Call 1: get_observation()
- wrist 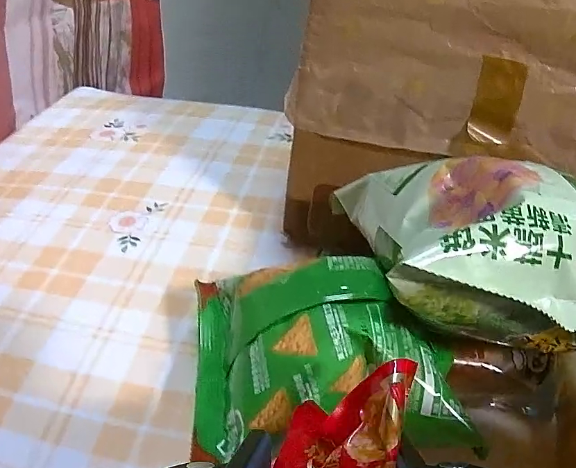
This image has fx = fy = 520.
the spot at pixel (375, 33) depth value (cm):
28.4
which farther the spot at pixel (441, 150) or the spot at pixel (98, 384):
spot at pixel (441, 150)
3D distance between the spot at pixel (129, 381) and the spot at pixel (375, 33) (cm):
23.8
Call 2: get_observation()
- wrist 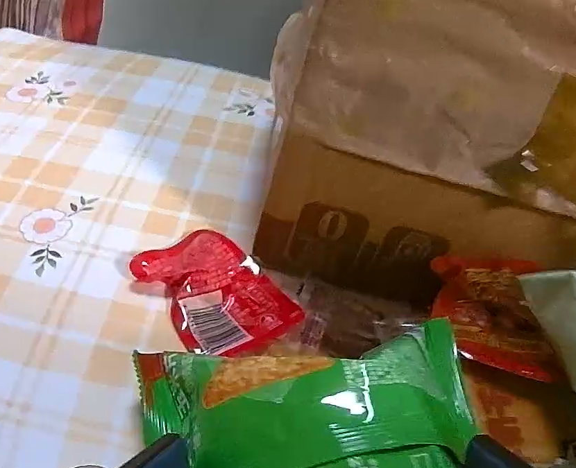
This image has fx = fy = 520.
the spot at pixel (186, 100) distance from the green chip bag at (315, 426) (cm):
33.8
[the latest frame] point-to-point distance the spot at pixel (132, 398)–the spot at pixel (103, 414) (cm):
1.5
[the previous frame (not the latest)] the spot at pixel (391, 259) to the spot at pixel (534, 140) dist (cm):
15.0
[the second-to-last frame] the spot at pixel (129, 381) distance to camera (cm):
26.2
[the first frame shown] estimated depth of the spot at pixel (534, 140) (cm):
29.9
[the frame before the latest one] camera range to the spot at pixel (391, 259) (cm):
22.5
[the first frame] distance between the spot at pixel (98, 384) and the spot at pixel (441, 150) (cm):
24.5
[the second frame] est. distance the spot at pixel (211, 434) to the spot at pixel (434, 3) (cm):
17.8
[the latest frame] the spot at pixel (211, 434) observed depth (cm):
15.1
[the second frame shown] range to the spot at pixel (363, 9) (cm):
19.2
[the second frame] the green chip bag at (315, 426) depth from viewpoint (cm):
14.0
